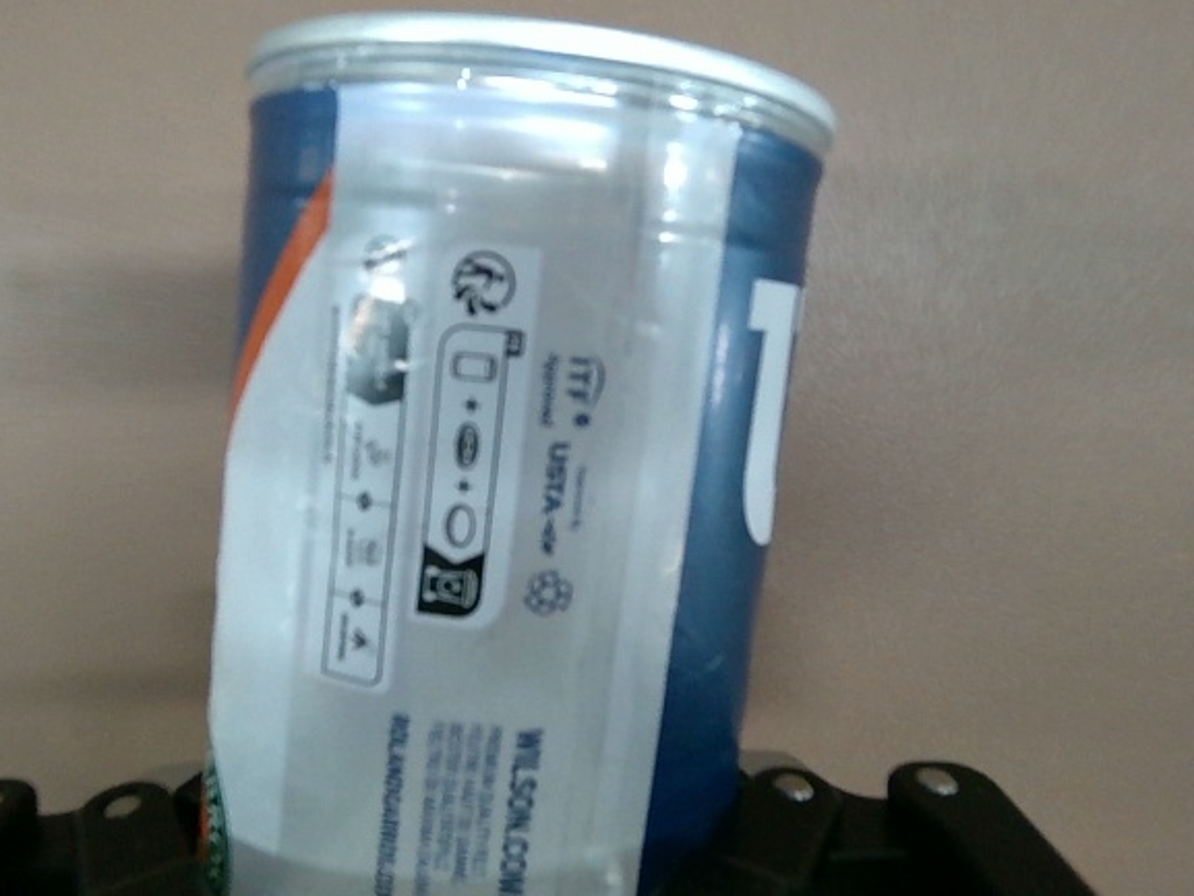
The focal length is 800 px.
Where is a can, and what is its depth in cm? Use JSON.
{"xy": [510, 481], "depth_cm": 7.8}
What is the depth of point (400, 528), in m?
0.078
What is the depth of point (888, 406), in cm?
17.6
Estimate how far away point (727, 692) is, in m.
0.090
